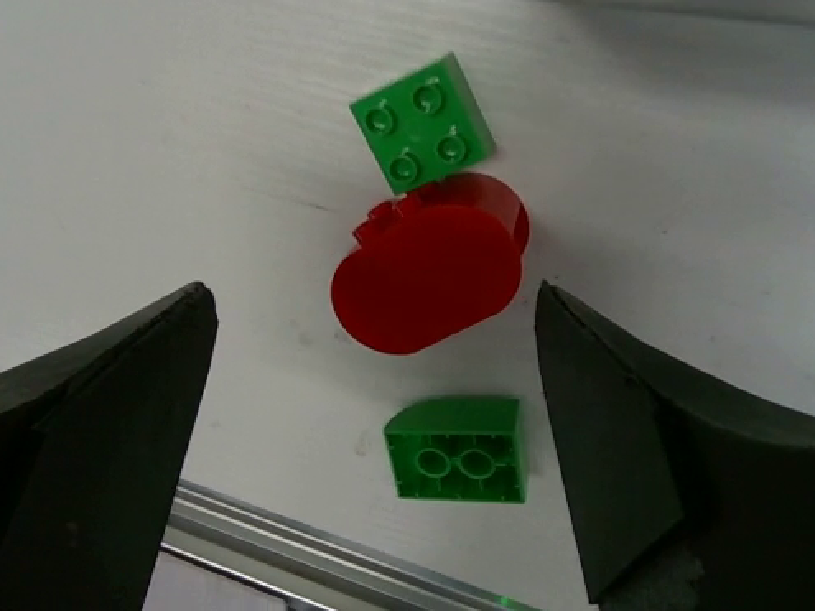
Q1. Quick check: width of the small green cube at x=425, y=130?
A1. It measures about 3.3 centimeters.

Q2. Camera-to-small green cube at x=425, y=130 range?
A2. Somewhere near 19.0 centimeters.

